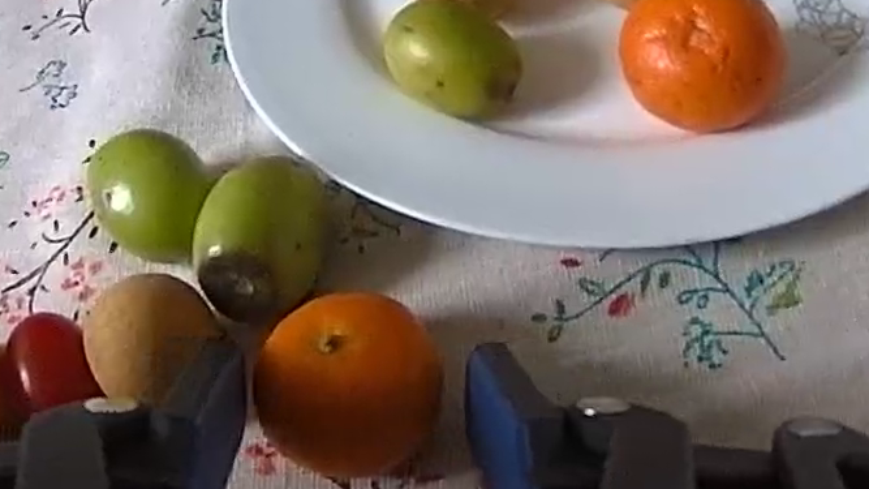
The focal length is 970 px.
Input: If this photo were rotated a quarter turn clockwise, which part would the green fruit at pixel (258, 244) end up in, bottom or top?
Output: top
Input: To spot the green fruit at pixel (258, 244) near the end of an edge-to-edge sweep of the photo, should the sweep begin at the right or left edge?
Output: right
